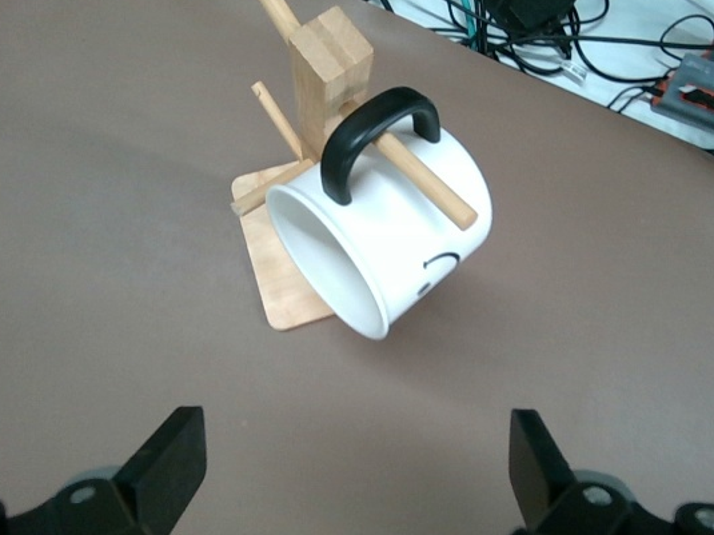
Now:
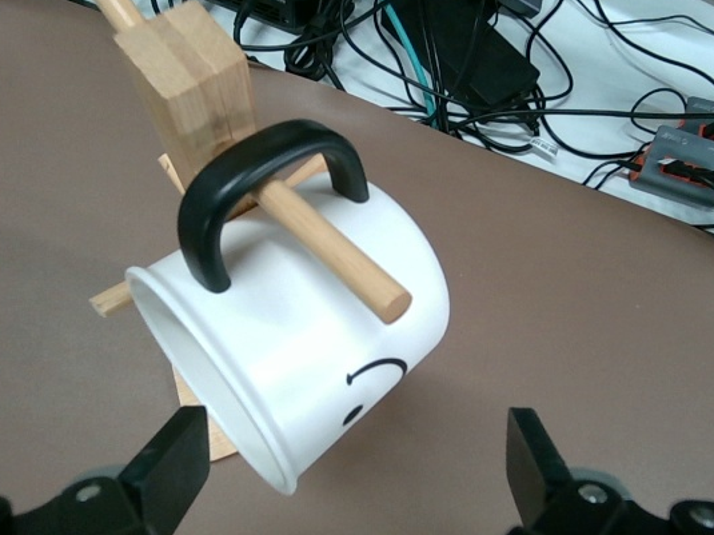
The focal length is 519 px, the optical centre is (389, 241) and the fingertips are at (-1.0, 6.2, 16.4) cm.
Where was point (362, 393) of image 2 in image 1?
[431, 275]
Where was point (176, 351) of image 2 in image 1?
[289, 243]
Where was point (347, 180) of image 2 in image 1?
[428, 128]
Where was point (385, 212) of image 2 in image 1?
[451, 149]
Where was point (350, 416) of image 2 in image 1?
[422, 289]
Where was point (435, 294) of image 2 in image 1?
[486, 210]
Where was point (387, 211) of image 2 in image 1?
[453, 148]
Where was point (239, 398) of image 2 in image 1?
[359, 270]
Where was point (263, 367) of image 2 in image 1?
[375, 253]
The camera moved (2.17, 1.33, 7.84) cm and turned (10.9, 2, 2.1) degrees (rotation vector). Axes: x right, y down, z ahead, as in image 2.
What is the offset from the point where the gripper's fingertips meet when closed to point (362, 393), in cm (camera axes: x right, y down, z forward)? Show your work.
Match in image 1: (431, 275)
Lens distortion: small
Without the rotation = (431, 275) rotated by (-10.9, -2, -2.1) degrees = (417, 375)
Disparity in x = 417 - 362 = 55 px
Pixels from centre = 417 - 389 = 28 px
Depth = (focal length · move right - pixels from centre · move ahead) / disparity = (519 · 2.17 - 28 · 7.84) / 55 = (1126.23 - 219.52) / 55 = 906.71 / 55 = 16.5 cm
Right of the camera = (x - centre x) · depth / focal length = (362 - 389) · 16.5 / 519 = -0.9 cm
Down from the camera = (y - centre y) · depth / focal length = (393 - 241) · 16.5 / 519 = 4.8 cm
Offset = (right, down, depth) - fingertips = (-0.9, 4.8, 16.5) - (-1.0, 6.2, 16.4) = (0.1, -1.4, 0.1) cm
Between the fingers? maybe
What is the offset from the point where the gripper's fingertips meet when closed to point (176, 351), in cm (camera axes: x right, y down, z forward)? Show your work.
Match in image 1: (289, 243)
Lens distortion: small
Without the rotation = (289, 243) rotated by (-10.9, -2, -2.1) degrees = (270, 348)
Disparity in x = 270 - 176 = 94 px
Pixels from centre = 270 - 389 = -119 px
Depth = (focal length · move right - pixels from centre · move ahead) / disparity = (519 · 2.17 - (-119) · 7.84) / 94 = (1126.23 - (-932.96)) / 94 = 2059.19 / 94 = 21.9 cm
Right of the camera = (x - centre x) · depth / focal length = (176 - 389) · 21.9 / 519 = -9.0 cm
Down from the camera = (y - centre y) · depth / focal length = (351 - 241) · 21.9 / 519 = 4.6 cm
Offset = (right, down, depth) - fingertips = (-9.0, 4.6, 21.9) - (-1.0, 6.2, 16.4) = (-8.0, -1.6, 5.5) cm
Between the fingers? no
